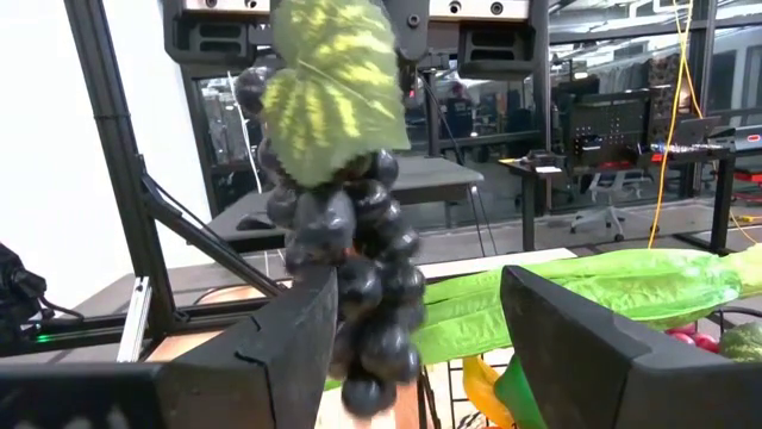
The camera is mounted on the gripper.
Operator: After going 4.7 cm forward, am I still short of the green round fruit?
A. No
B. Yes
Robot: B.
Operator: Left or right of the claw is the green round fruit?
A. right
B. left
Robot: A.
Operator: In the gripper frame, where vertically is the green round fruit compared with the gripper's line of pointing?
A. up: 11 cm
B. down: 11 cm
Robot: B.
